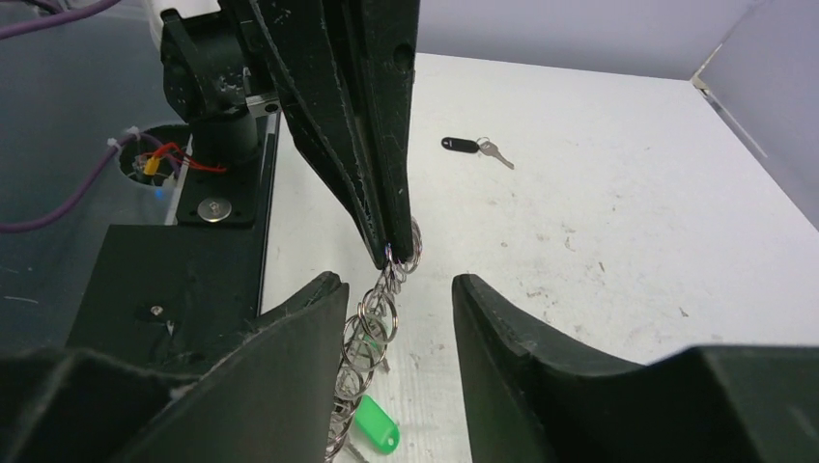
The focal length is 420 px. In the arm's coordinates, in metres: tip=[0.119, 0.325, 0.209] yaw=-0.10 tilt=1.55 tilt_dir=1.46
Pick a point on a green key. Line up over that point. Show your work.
Green key: at (374, 422)
Going straight down, the gripper lands at: (382, 332)
Offset right in the image ~ 0.015 m
Offset up in the image ~ 0.002 m
Image right, in the arm's axes = (cos(yaw), sin(yaw)) = (cos(-0.10), sin(-0.10)) = (0.995, -0.100)
Image up, in the arm's axes = (-sin(yaw), cos(yaw)) = (0.100, 0.995)
Move = offset right * image right + offset up * image up = 0.015 * (0.995, -0.100) + 0.002 * (0.100, 0.995) = (0.015, 0.000) m
Target = tip + move = (0.119, 0.325) + (0.015, 0.000) = (0.134, 0.325) m
Length of the move = sqrt(0.015**2 + 0.000**2) = 0.015 m
Lined up to begin with (within 0.02 m)? 0.015 < 0.02, so yes
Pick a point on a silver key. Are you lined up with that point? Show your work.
Silver key: at (487, 147)
Going straight down, the gripper lands at: (382, 332)
Offset right in the image ~ 0.146 m
Offset up in the image ~ 0.339 m
Image right, in the arm's axes = (cos(yaw), sin(yaw)) = (cos(-0.10), sin(-0.10)) = (0.995, -0.100)
Image up, in the arm's axes = (-sin(yaw), cos(yaw)) = (0.100, 0.995)
Move = offset right * image right + offset up * image up = 0.146 * (0.995, -0.100) + 0.339 * (0.100, 0.995) = (0.179, 0.323) m
Target = tip + move = (0.119, 0.325) + (0.179, 0.323) = (0.298, 0.648) m
Length of the move = sqrt(0.179**2 + 0.323**2) = 0.369 m
Lined up (within 0.02 m)? 0.369 >= 0.02, so no
